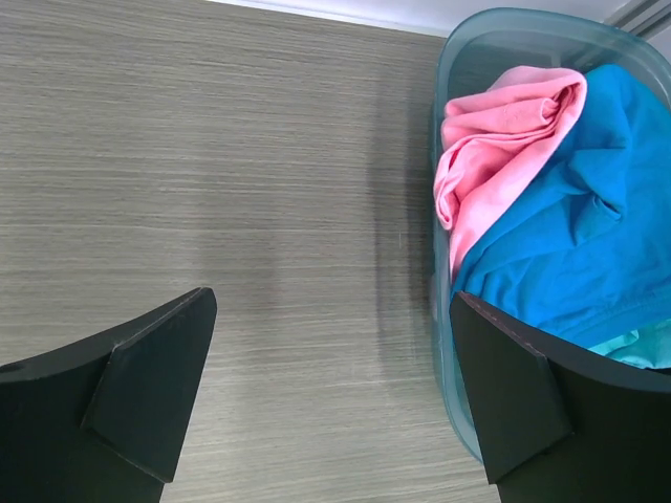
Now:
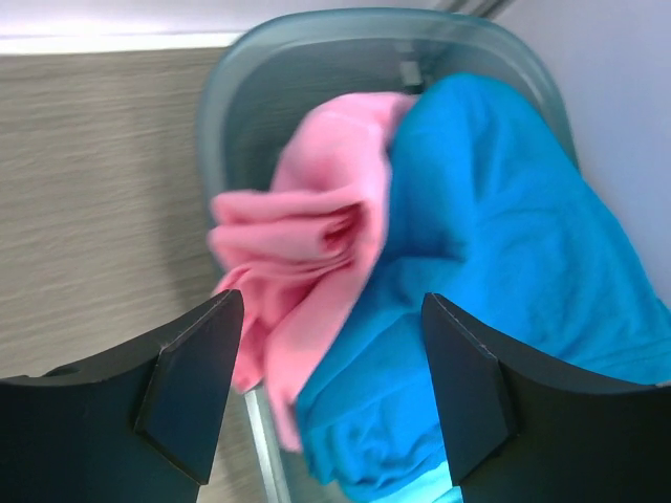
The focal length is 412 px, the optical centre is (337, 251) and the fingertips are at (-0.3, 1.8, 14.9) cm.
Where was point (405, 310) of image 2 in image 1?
[567, 190]
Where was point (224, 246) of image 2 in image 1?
[455, 127]
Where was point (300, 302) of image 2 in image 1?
[502, 166]
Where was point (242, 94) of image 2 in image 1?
[459, 55]
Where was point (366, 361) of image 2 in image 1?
[526, 229]
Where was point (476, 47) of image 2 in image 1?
[627, 58]
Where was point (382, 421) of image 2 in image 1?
[524, 282]
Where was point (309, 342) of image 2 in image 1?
[497, 199]
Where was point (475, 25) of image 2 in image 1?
[630, 41]
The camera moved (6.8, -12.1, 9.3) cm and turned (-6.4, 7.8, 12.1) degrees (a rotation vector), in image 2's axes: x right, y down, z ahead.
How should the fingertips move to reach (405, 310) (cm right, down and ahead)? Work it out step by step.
Same point in image 1: (567, 190)
Lens distortion: small
Corrected for the turn = (567, 190) rotated by (6.4, -7.8, -12.1) degrees = (482, 107)
Parallax in y = 107 - 310 = -203 px
Pixels from centre = 107 - 251 = -144 px
Depth = (focal length * move down - pixels from centre * move ahead) / parallax = (412 * (-12.1) - (-144) * 9.3) / (-203) = (-4985.2 - (-1339.2)) / (-203) = -3646 / (-203) = 18.0 cm
Right of the camera = (x - centre x) * depth / focal length = (405 - 337) * 18.0 / 412 = 3.0 cm
Down from the camera = (y - centre y) * depth / focal length = (310 - 251) * 18.0 / 412 = 2.6 cm
Offset = (right, down, depth) - fingertips = (3.0, 2.6, 18.0) - (-0.3, 1.8, 14.9) = (3.3, 0.8, 3.1) cm
Between the fingers? no
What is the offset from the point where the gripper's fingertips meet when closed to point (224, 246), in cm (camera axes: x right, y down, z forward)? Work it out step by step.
Same point in image 1: (455, 127)
Lens distortion: small
Corrected for the turn = (455, 127) rotated by (6.4, -7.8, -12.1) degrees = (367, 62)
Parallax in y = 62 - 246 = -184 px
Pixels from centre = 62 - 251 = -189 px
Depth = (focal length * move down - pixels from centre * move ahead) / parallax = (412 * (-12.1) - (-189) * 9.3) / (-184) = (-4985.2 - (-1757.7)) / (-184) = -3227.5 / (-184) = 17.5 cm
Right of the camera = (x - centre x) * depth / focal length = (224 - 337) * 17.5 / 412 = -4.8 cm
Down from the camera = (y - centre y) * depth / focal length = (246 - 251) * 17.5 / 412 = -0.2 cm
Offset = (right, down, depth) - fingertips = (-4.8, -0.2, 17.5) - (-0.3, 1.8, 14.9) = (-4.5, -2.0, 2.6) cm
Between the fingers? no
